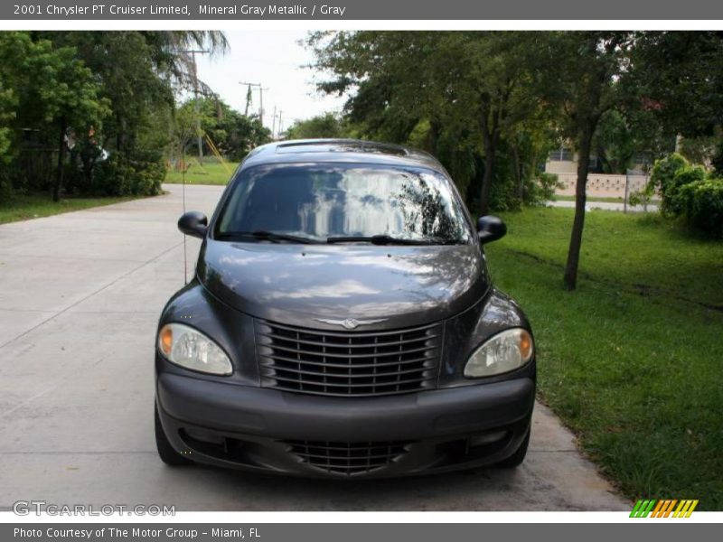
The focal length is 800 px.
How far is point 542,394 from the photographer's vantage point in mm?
5953

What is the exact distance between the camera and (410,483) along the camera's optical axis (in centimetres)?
429

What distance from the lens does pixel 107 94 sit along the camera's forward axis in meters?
22.6

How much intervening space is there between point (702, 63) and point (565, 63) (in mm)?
2202

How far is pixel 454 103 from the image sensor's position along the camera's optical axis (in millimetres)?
15062

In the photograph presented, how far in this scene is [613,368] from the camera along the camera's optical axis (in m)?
6.47

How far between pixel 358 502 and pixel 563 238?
55.9 feet

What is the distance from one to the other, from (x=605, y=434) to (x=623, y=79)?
5.31 m

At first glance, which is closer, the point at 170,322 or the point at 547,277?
the point at 170,322

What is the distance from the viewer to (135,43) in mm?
22562

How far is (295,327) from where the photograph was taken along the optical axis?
155 inches

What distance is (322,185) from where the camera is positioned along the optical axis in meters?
5.40

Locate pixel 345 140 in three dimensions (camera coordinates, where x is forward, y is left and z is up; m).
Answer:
(6.50, 0.13, 1.06)

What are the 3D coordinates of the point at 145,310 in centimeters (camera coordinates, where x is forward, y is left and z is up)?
(863, 232, -42)

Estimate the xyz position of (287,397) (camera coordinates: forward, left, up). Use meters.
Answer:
(3.83, 0.35, -0.60)

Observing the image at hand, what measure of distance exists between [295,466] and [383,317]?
84cm

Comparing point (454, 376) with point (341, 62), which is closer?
point (454, 376)

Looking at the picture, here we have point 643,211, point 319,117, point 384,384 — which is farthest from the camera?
point 319,117

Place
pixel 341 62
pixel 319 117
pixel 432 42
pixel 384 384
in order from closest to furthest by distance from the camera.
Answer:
1. pixel 384 384
2. pixel 432 42
3. pixel 341 62
4. pixel 319 117

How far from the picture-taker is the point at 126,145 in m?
27.7

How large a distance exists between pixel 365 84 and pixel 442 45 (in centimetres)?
1005

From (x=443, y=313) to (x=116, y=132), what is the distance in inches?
928

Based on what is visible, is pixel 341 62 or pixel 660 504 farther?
pixel 341 62
